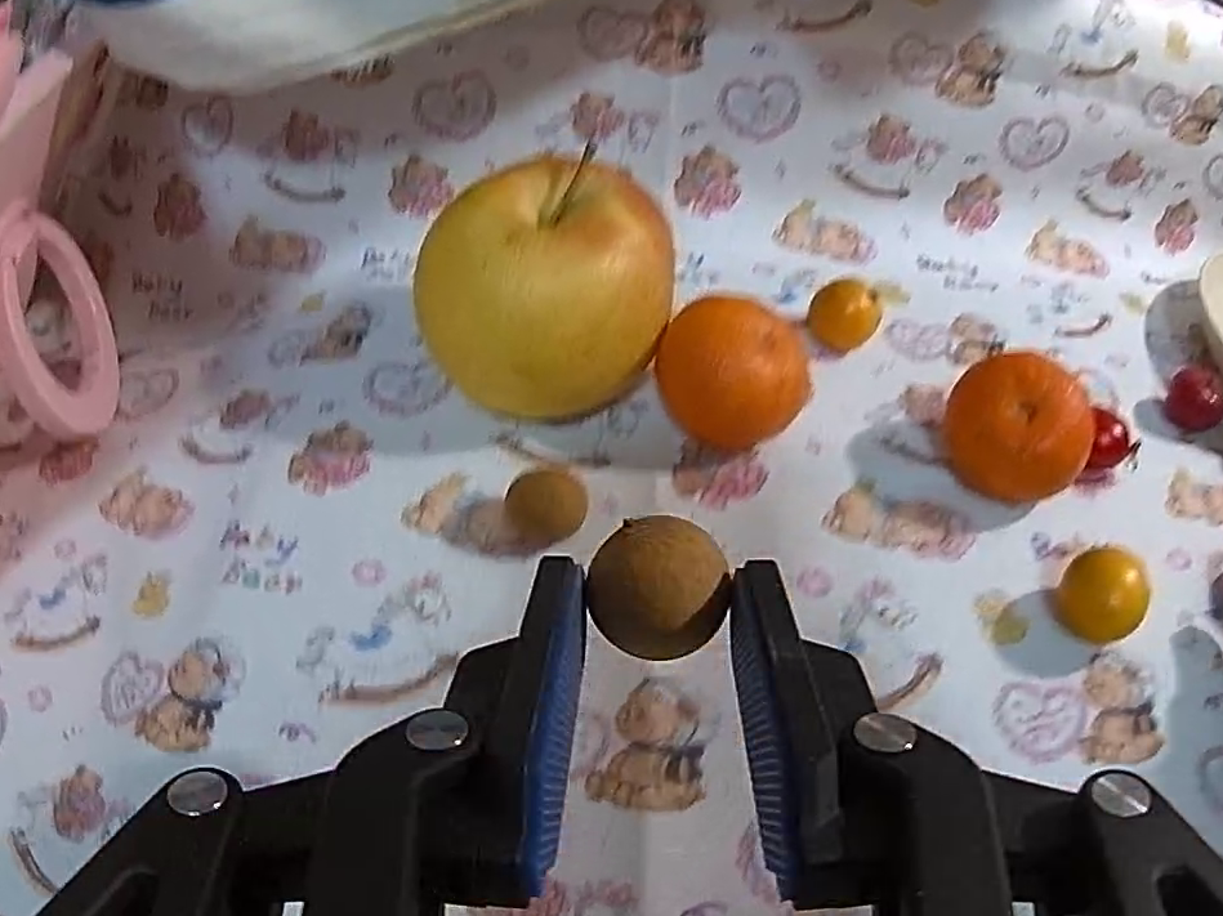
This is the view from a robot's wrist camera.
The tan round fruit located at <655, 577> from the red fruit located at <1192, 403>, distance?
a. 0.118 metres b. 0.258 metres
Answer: b
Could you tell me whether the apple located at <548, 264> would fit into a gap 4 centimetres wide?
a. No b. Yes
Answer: a
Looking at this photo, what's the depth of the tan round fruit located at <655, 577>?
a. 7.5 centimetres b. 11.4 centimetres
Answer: b
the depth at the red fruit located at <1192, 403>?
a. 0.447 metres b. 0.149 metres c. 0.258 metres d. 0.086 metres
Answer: c
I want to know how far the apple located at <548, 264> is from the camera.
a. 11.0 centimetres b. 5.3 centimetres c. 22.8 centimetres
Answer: c
